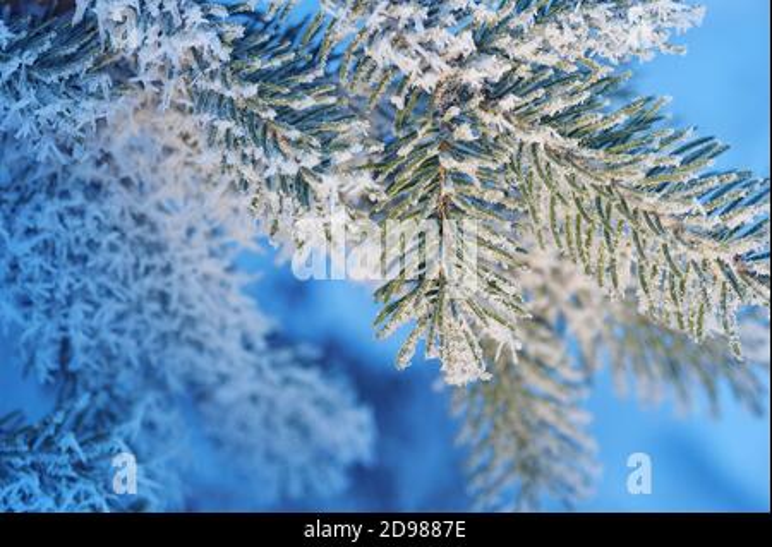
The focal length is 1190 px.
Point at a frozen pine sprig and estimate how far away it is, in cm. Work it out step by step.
Position in the image: (529, 426)
Endpoints: (524, 510), (534, 323)
Span in the image = sqrt((534 - 524)**2 + (510 - 323)**2) = 187 px
True span ~ 4.8 cm
Depth = focal length * true span / span in the image = 1190 * 4.8 / 187 = 30.5 cm
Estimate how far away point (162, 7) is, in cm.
22.7
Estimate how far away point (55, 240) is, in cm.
26.9
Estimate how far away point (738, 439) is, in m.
0.368
